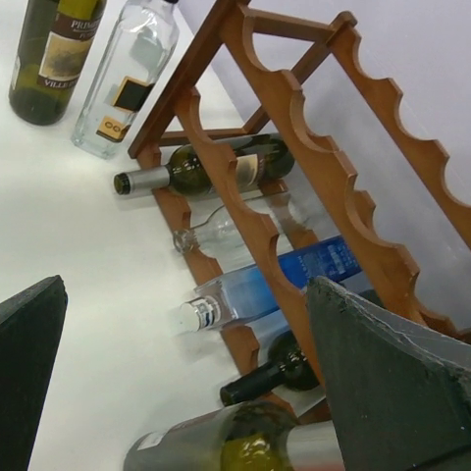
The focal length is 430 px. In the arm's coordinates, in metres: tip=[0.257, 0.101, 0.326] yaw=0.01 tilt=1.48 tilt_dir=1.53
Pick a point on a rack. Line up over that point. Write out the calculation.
Rack: pixel (235, 22)
Spot straight below the gripper: (13, 425)
Gap right in the image: about 0.089 m
Gap up in the image: about 0.339 m
Image right, in the arm's axes = (cos(yaw), sin(yaw)) = (cos(0.01), sin(0.01)) = (1.000, 0.010)
Image up, in the arm's axes = (-sin(yaw), cos(yaw)) = (-0.010, 1.000)
Move = gap right * image right + gap up * image up = 0.089 * (1.000, 0.010) + 0.339 * (-0.010, 1.000) = (0.086, 0.340) m
New position = tip + move = (0.257, 0.101) + (0.086, 0.340) = (0.343, 0.441) m
Distance to move = sqrt(0.086^2 + 0.340^2) = 0.351 m
Lined up to begin with (within 0.02 m)? 0.351 >= 0.02, so no
